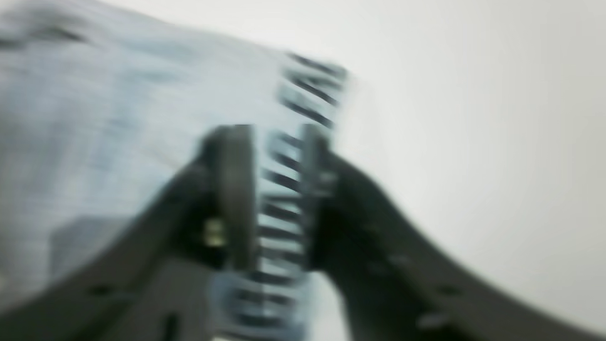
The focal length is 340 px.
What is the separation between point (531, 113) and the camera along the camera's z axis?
0.998ft

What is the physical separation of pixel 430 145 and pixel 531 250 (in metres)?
0.135

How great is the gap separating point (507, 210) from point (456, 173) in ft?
0.199

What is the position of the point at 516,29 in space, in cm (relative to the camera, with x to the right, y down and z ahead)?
(18.6, -12.2, 30.0)

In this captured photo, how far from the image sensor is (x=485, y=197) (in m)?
0.293

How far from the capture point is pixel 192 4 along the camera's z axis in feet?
0.728

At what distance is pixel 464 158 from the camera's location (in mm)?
288

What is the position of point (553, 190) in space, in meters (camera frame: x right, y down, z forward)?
(0.223, 0.018, 0.310)

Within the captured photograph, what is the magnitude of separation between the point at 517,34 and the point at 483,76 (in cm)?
5.2

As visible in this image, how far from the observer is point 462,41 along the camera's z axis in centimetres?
28.7

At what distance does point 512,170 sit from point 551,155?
4.4 centimetres

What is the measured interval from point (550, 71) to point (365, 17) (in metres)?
0.182

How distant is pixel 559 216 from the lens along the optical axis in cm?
31.2

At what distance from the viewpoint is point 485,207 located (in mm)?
293

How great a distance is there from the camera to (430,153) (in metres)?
0.280

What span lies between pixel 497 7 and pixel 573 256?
0.234m

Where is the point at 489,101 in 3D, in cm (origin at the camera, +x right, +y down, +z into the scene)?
(15.8, -5.9, 29.4)

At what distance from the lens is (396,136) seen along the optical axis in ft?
0.893
